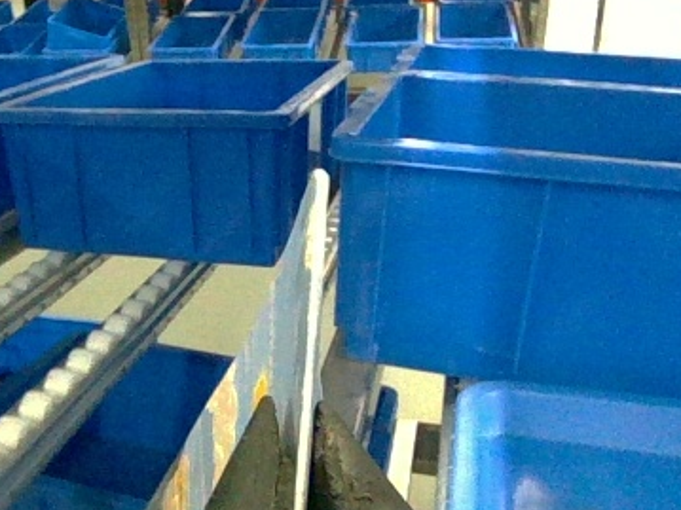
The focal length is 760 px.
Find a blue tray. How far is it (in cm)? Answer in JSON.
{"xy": [207, 135], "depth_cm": 74.9}
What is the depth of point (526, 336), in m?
0.49
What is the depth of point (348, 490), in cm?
8.0
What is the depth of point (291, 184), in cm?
78.6
